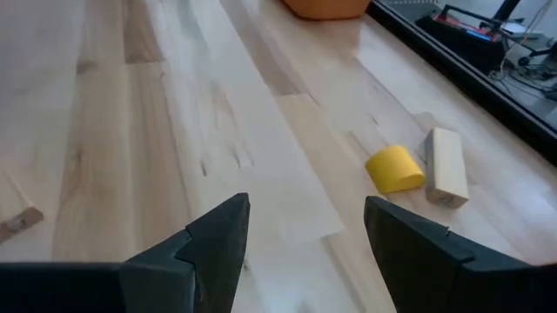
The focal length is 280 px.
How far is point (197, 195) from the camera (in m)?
0.197
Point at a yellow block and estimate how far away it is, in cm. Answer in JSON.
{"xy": [396, 168], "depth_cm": 21.3}
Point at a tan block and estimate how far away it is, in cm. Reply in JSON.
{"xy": [444, 165], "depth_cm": 22.4}
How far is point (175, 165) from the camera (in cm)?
21.1
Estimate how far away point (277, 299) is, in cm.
15.8
